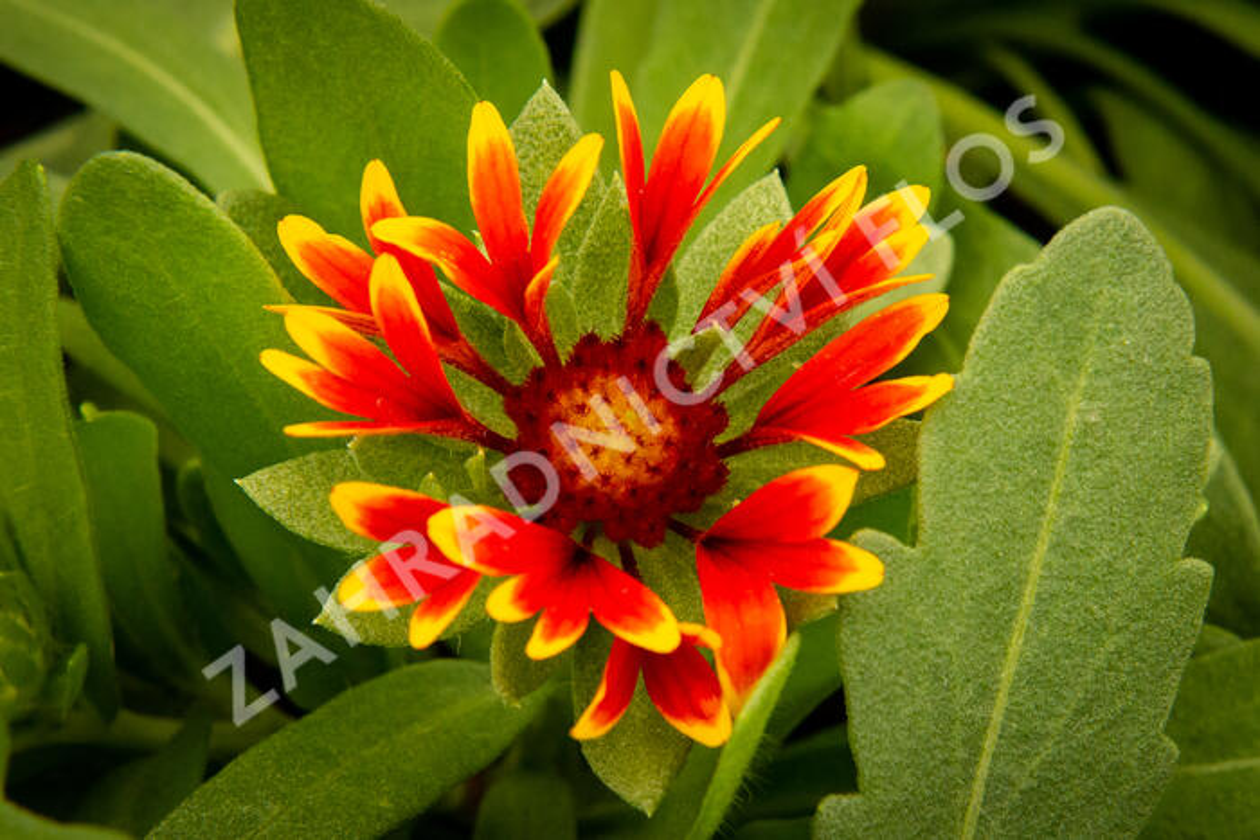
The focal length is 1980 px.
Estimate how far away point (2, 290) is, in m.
0.186
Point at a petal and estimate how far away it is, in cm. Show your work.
Location: (857, 355)
Endpoints: (758, 420), (947, 297)
Apparent size = sqrt((947 - 758)**2 + (420 - 297)**2) = 225 px
True size ~ 2.0 cm
Depth = focal length * true size / apparent size = 1980 * 2.0 / 225 = 17.6 cm
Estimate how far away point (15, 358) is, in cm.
18.8
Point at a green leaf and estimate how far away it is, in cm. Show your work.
Location: (180, 308)
Endpoints: (94, 160), (274, 459)
Apparent size = sqrt((274 - 94)**2 + (459 - 160)**2) = 349 px
True size ~ 3.3 cm
Depth = focal length * true size / apparent size = 1980 * 3.3 / 349 = 18.7 cm
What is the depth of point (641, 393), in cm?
18.3
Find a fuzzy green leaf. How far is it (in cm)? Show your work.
Location: (137, 542)
Endpoints: (105, 412), (170, 675)
Apparent size = sqrt((170 - 105)**2 + (675 - 412)**2) = 271 px
True size ~ 2.8 cm
Depth = focal length * true size / apparent size = 1980 * 2.8 / 271 = 20.5 cm
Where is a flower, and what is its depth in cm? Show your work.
Location: (614, 407)
Endpoints: (263, 358), (938, 396)
Apparent size = sqrt((938 - 263)**2 + (396 - 358)**2) = 676 px
True size ~ 5.9 cm
Depth = focal length * true size / apparent size = 1980 * 5.9 / 676 = 17.3 cm
